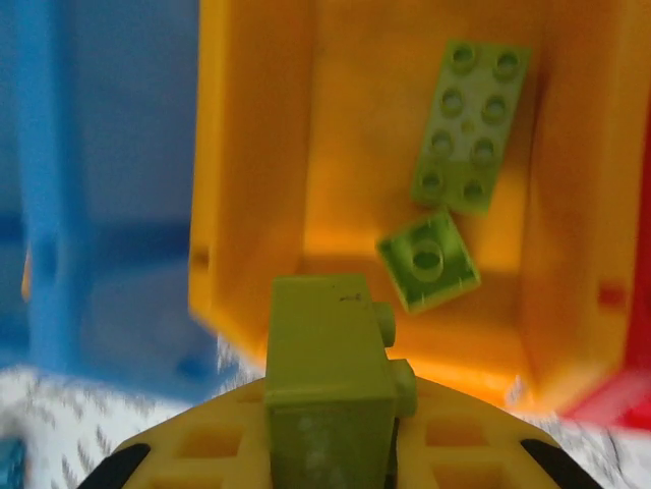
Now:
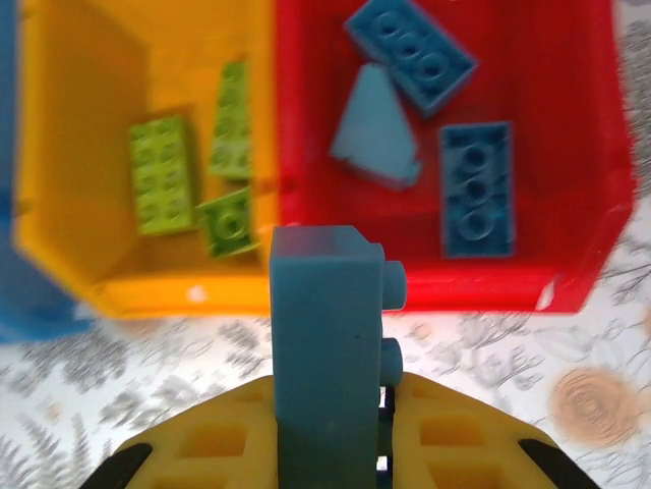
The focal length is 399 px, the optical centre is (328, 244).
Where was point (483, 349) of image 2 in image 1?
out of view
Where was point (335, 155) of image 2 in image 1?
hidden
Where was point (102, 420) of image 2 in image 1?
hidden
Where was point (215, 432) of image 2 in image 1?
on the gripper
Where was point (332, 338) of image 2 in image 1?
moved
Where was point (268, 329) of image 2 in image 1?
hidden
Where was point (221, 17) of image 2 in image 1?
out of view
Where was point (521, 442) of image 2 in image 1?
on the gripper
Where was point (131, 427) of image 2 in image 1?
hidden
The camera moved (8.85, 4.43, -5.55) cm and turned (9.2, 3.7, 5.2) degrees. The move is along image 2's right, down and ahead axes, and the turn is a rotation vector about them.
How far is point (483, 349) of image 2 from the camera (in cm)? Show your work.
Match in image 1: out of view, so can't triangulate
Depth ≈ 20.7 cm
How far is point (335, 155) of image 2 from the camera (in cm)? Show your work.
Match in image 1: hidden, so can't triangulate
Depth ≈ 19.1 cm
